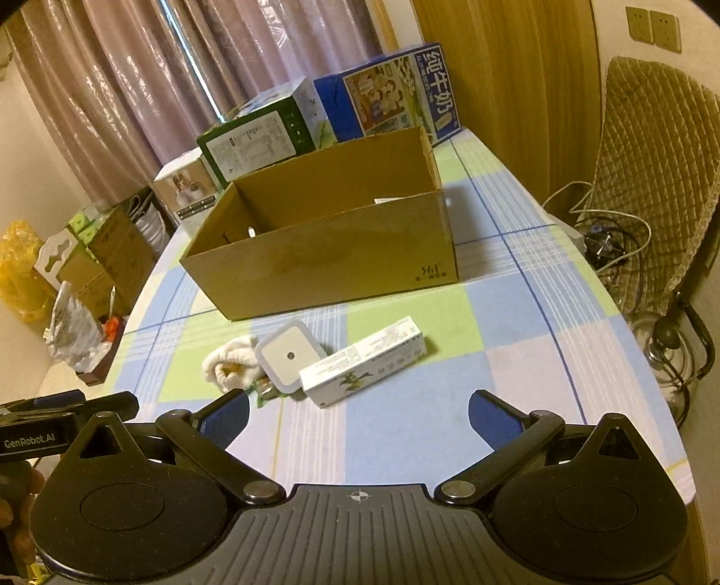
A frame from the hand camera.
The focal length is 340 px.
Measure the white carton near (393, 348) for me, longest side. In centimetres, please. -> 12.6
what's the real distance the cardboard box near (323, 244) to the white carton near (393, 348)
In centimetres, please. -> 13.5
